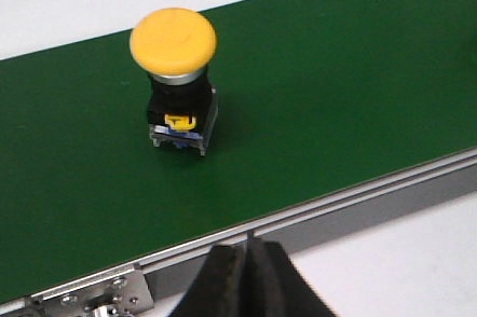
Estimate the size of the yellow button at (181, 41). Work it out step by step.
Actual span ≈ 3.7 cm
Opposite edges: (130, 41), (216, 41)
Apparent span = 216 − 130 = 86 px
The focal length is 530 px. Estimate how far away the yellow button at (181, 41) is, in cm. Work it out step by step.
Distance = focal length × actual span ÷ apparent span = 530 × 3.7 ÷ 86 = 22.8 cm
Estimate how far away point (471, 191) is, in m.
0.355
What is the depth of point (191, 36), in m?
0.225
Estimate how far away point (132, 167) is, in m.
0.288
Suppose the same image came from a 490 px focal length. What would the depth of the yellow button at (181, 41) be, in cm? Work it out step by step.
Distance = focal length × actual span ÷ apparent span = 490 × 3.7 ÷ 86 = 21.1 cm
